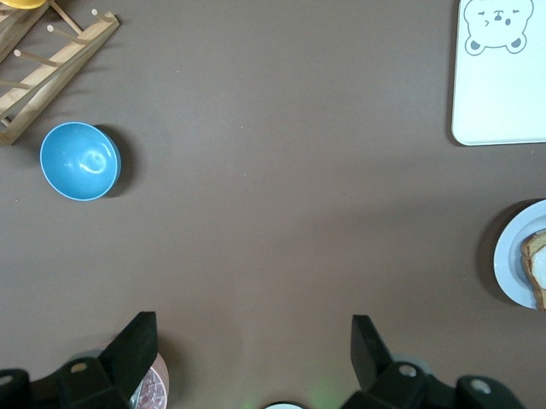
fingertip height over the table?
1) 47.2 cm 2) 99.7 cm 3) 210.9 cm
1
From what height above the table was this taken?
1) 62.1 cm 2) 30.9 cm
1
